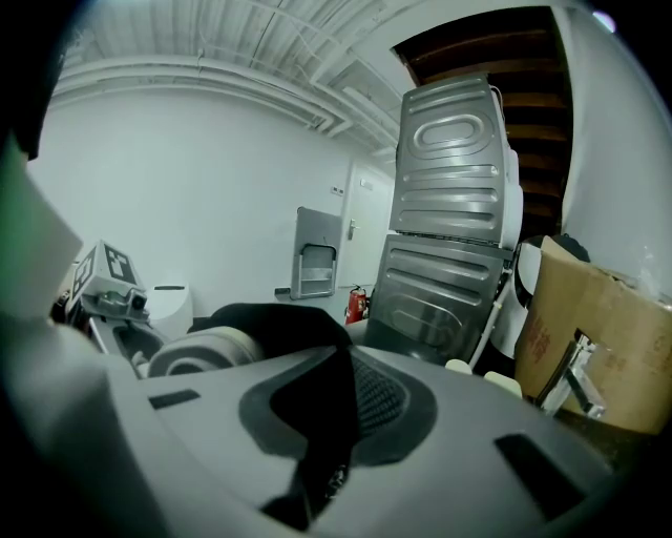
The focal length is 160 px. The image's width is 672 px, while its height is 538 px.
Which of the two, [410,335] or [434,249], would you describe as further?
[410,335]

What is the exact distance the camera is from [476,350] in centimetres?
42.9

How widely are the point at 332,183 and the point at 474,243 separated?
2.039m

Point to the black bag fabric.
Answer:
(320, 421)

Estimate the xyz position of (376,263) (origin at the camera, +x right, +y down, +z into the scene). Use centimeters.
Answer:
(68.1, -6.9, 300.4)

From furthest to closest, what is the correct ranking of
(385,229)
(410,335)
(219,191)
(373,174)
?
1. (385,229)
2. (373,174)
3. (219,191)
4. (410,335)

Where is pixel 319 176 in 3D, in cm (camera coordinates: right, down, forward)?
(-28.7, -121.5, 193.7)

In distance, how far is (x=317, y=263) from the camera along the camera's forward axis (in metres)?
1.986

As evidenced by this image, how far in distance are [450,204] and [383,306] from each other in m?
0.539

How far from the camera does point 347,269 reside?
2569mm

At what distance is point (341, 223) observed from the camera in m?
2.094

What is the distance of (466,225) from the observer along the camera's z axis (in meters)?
0.466

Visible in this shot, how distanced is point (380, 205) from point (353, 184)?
28.31 inches

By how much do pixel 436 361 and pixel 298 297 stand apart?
1.775 meters

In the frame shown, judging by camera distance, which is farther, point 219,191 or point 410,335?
point 219,191

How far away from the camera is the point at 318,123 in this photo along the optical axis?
1.604 meters

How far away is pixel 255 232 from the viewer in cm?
161.9

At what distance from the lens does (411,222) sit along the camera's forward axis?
642 millimetres
